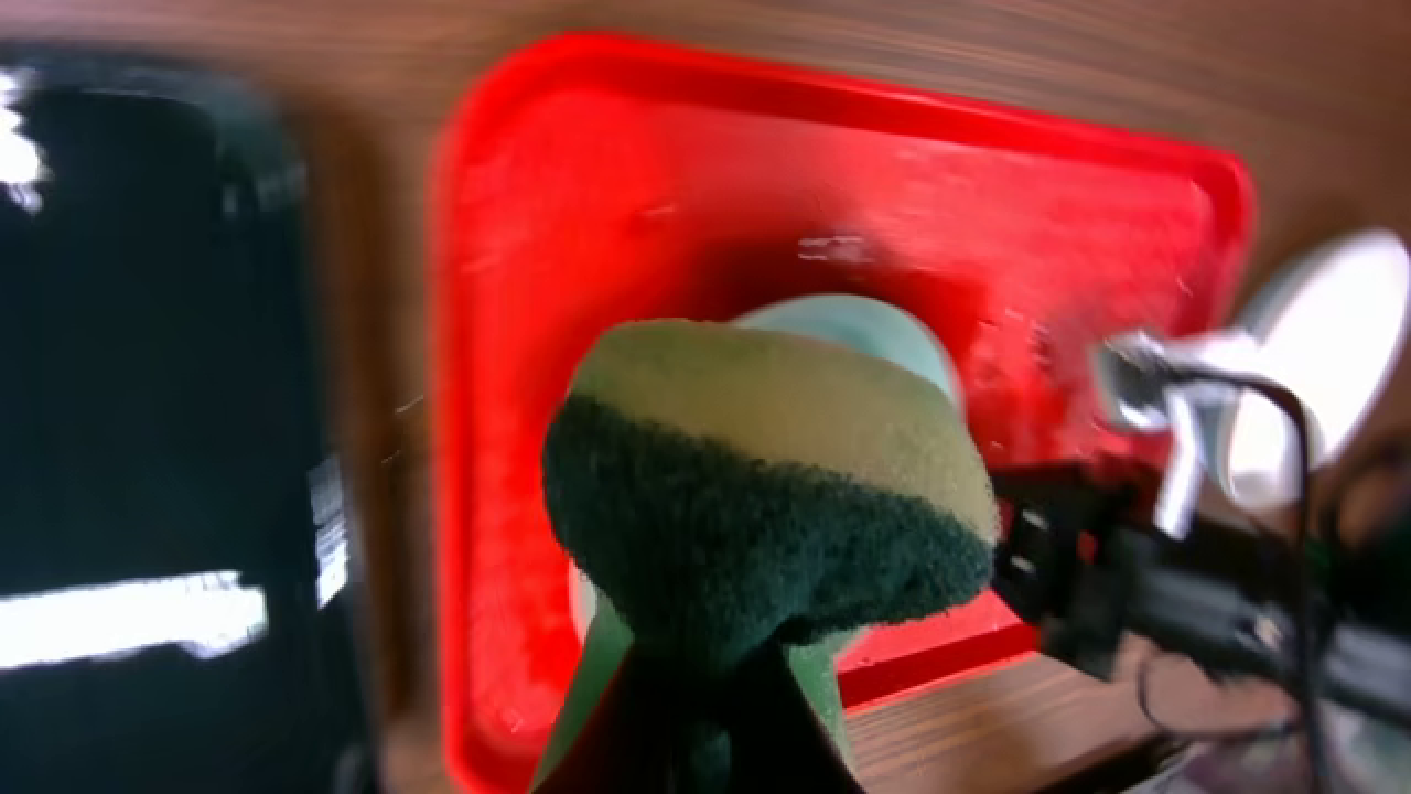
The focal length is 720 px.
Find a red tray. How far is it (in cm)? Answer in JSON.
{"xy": [677, 184], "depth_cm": 24.2}
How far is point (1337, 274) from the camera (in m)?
0.442
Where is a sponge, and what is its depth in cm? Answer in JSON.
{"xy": [772, 499], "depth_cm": 7.1}
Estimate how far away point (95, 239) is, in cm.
18.0
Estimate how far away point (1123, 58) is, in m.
0.313
